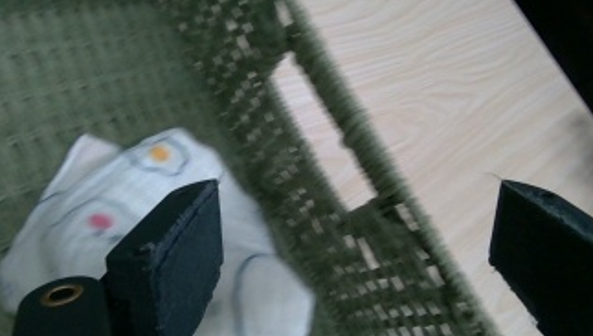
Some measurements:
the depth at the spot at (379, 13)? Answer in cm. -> about 40.1 cm
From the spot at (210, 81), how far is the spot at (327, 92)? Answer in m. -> about 0.121 m
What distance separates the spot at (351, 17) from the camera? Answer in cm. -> about 38.1 cm
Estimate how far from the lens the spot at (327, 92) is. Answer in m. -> about 0.171 m
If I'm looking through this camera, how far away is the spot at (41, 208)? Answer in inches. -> about 7.5 in
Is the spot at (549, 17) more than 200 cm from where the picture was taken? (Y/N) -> N
